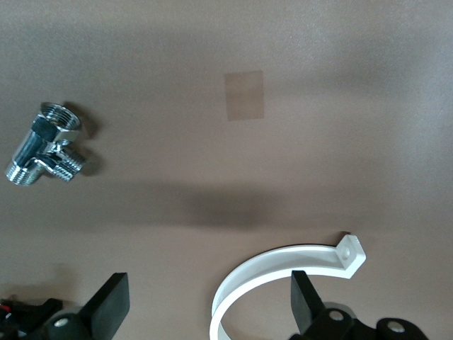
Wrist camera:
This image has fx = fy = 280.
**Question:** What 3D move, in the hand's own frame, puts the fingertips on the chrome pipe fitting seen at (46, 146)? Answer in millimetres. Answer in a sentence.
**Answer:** Using the gripper's own axes, the move from the fingertips to the chrome pipe fitting seen at (46, 146) is 102 mm left, 78 mm up and 10 mm forward.

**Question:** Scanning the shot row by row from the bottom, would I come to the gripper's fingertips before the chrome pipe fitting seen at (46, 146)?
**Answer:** Yep.

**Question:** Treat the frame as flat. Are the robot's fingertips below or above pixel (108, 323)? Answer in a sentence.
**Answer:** In the frame, the robot's fingertips are above pixel (108, 323).

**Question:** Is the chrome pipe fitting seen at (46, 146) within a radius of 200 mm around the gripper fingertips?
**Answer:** yep

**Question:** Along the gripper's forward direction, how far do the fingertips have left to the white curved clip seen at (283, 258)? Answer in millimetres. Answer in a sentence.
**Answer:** Projected onto the approach axis, the distance from the fingertips to the white curved clip seen at (283, 258) comes to 52 mm.

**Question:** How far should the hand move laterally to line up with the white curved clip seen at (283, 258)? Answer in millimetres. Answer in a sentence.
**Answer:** For the fingers to line up with the white curved clip seen at (283, 258), the hand should shift 54 mm right.

